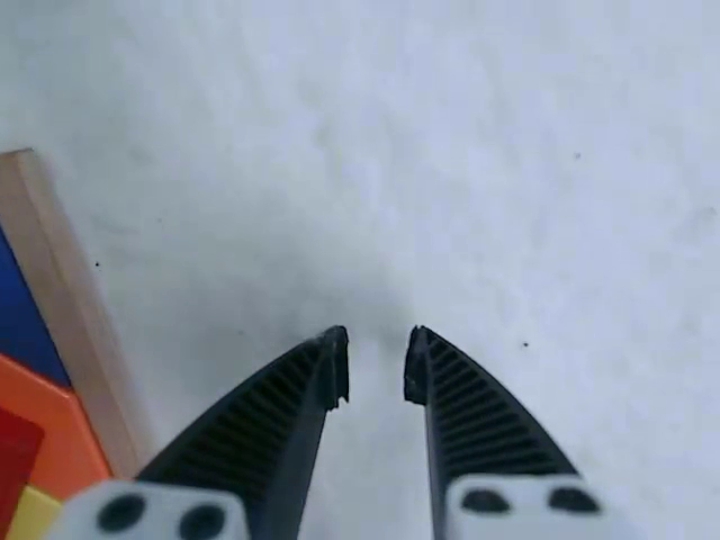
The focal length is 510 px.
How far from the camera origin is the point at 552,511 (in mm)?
72

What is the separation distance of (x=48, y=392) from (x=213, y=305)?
0.047m

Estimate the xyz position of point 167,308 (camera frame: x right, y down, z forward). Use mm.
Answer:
(-53, 10, 132)

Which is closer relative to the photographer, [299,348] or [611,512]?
[611,512]

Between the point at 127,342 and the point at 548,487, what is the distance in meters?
0.110

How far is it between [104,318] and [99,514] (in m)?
0.072

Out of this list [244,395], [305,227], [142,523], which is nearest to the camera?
[142,523]

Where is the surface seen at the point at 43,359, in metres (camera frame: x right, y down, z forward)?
(-0.082, 0.022, 0.127)

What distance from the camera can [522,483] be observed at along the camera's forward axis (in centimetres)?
7.7

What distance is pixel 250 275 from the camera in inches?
5.04

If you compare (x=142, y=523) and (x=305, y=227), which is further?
(x=305, y=227)

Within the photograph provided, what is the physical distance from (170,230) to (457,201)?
70 mm

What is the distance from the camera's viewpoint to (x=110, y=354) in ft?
0.437

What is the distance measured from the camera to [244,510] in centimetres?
7.5

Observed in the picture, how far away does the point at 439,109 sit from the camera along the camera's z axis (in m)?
0.113

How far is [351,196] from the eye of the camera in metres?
0.120

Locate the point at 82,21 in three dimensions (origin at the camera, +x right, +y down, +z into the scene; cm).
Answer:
(-6.3, -5.4, 11.0)

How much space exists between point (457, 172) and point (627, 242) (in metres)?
0.044

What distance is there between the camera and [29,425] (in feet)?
0.437

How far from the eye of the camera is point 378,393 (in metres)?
0.138

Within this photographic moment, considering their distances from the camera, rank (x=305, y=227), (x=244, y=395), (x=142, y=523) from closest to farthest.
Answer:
(x=142, y=523)
(x=244, y=395)
(x=305, y=227)

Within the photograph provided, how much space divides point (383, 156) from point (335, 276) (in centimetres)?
3.2
